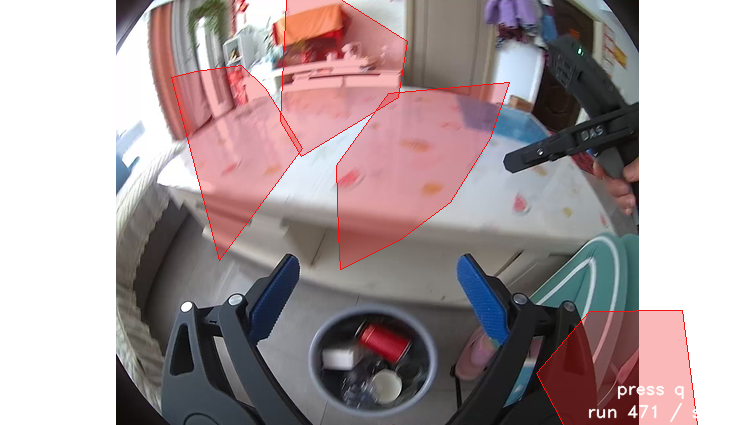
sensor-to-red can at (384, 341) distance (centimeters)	33.8
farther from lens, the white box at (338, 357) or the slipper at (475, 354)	slipper
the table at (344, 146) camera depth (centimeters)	37.9
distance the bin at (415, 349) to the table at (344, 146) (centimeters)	43.4
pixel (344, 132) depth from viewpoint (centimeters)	42.1
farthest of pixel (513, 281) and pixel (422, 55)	pixel (422, 55)
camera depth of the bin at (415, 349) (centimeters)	33.1
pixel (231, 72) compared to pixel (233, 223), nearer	pixel (233, 223)
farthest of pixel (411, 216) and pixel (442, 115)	pixel (442, 115)
